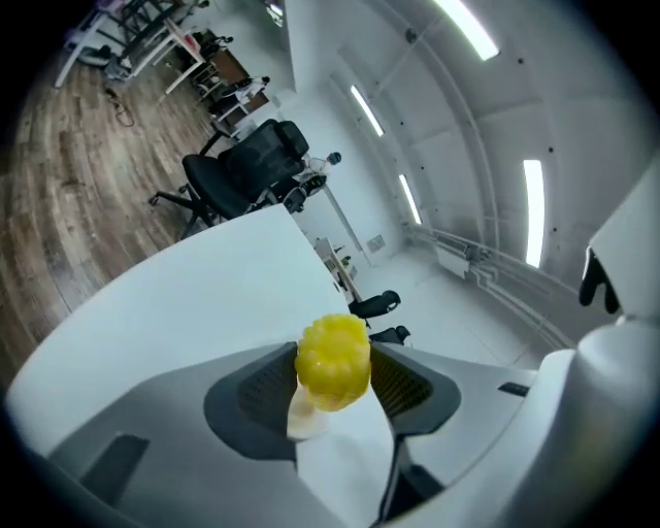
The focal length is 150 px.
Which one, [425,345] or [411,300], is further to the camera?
[411,300]

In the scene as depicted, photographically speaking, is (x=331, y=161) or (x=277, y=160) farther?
(x=331, y=161)

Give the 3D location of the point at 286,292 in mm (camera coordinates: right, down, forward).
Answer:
(-90, 52, 292)

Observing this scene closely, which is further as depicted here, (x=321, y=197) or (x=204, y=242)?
(x=321, y=197)

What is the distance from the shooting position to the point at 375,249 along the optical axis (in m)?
4.901

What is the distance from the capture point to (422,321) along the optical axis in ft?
8.863

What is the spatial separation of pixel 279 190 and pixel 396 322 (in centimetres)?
322.8

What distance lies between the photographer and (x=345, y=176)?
4.015 metres

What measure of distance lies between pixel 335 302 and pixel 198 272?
0.535 m

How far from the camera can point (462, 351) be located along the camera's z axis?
1866 millimetres

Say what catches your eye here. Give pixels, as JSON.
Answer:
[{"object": "cob", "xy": [333, 359]}]

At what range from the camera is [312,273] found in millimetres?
548

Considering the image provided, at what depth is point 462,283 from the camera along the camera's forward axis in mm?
2784

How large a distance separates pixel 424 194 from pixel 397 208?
1.223 m

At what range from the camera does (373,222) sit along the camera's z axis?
15.024 ft

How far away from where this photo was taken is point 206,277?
0.138 meters

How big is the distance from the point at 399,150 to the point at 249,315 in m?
4.120

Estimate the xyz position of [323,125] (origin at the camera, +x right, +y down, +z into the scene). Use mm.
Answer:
(-256, -3812, 3392)
